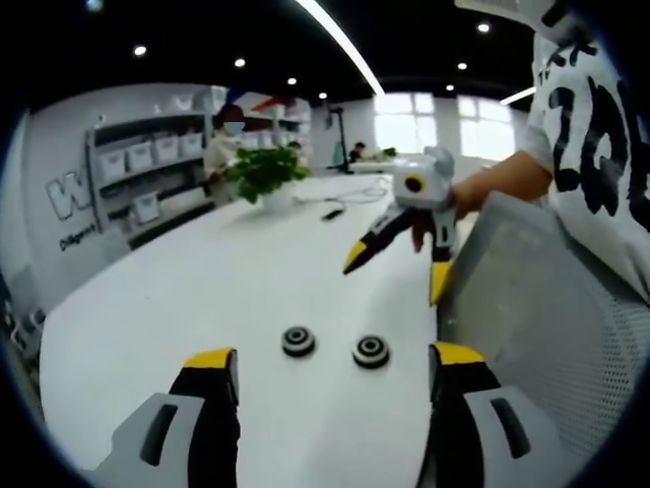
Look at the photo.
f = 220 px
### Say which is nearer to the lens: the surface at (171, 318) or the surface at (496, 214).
The surface at (496, 214)

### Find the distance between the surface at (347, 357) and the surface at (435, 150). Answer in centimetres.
27.9 cm

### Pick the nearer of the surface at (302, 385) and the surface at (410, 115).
The surface at (302, 385)

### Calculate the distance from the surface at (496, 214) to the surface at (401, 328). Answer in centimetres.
20.6 cm

